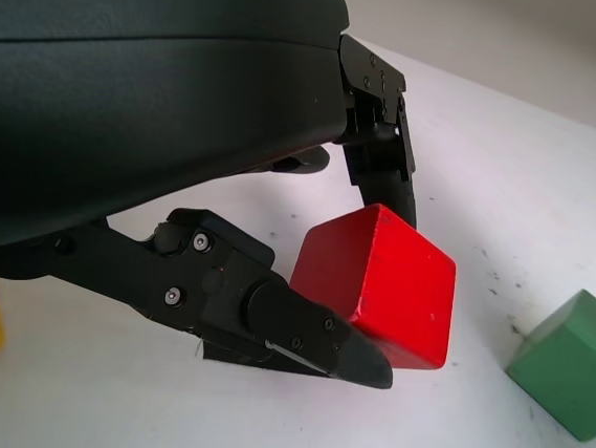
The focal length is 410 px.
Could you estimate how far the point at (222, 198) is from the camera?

23.5 centimeters

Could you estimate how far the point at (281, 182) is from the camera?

26.5 centimeters

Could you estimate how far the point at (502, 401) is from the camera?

20.5 centimeters

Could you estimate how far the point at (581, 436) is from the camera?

19.8 centimeters

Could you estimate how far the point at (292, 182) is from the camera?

27.0 centimeters

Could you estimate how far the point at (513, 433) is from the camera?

19.3 centimeters

